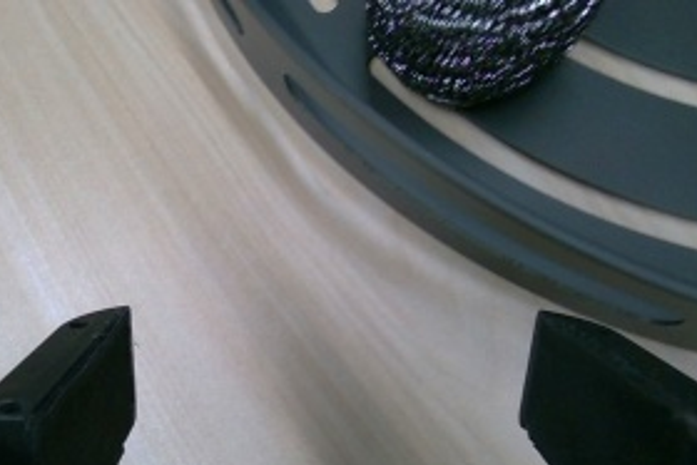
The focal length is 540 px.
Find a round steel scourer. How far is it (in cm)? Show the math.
Position in the image: (464, 48)
Edges: (377, 53), (563, 53)
Span in the image = 563 - 377 = 186 px
Real span ≈ 4.7 cm
Depth = focal length * real span / span in the image = 540 * 4.7 / 186 = 13.6 cm
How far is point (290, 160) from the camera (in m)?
0.164
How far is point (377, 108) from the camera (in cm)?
16.2
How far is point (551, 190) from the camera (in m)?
0.153
